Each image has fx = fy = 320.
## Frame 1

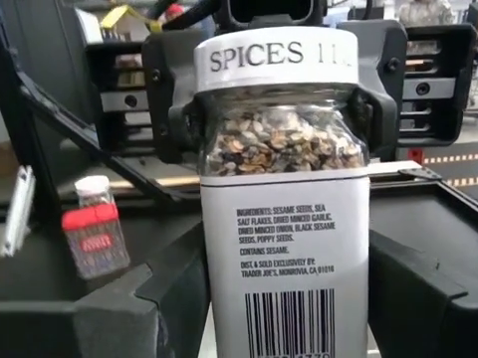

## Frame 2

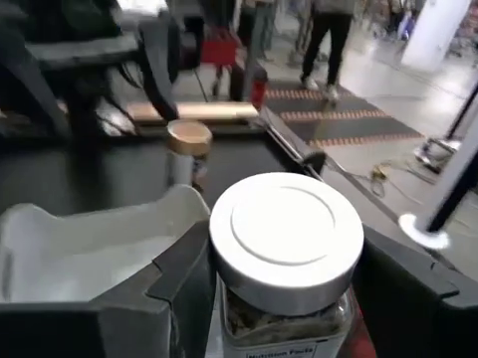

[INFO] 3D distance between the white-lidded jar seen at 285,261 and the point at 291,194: 0.027 meters
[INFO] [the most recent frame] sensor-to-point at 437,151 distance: 2.784 meters
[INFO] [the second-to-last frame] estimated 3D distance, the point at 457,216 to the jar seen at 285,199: 0.547 meters
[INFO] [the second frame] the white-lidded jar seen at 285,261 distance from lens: 0.081 meters
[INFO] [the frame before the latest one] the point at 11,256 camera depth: 0.513 meters
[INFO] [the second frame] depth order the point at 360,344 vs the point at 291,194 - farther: The point at 360,344
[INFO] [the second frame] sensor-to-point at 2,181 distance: 0.483 meters
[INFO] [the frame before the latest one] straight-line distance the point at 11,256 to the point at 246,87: 0.584 meters
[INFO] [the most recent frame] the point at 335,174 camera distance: 2.329 meters
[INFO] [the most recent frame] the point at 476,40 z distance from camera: 2.449 meters
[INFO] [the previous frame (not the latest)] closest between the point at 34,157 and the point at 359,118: The point at 359,118
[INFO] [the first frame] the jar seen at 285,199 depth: 0.075 meters
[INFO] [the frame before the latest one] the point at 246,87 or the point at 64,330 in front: The point at 64,330
